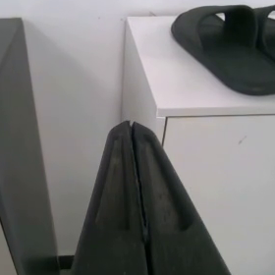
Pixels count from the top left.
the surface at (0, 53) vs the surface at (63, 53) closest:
the surface at (0, 53)
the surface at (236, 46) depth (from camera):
47 cm
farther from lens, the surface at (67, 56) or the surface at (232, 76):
the surface at (67, 56)
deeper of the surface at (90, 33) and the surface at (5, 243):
the surface at (90, 33)
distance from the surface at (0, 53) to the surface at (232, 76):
32 cm
